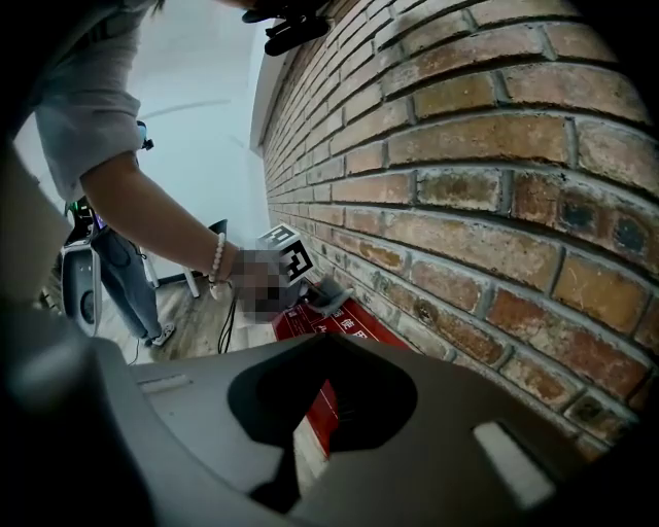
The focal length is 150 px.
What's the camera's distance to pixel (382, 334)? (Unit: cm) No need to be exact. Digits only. 27
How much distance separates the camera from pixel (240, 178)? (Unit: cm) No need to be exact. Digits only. 153
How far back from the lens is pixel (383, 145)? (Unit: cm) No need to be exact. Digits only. 22
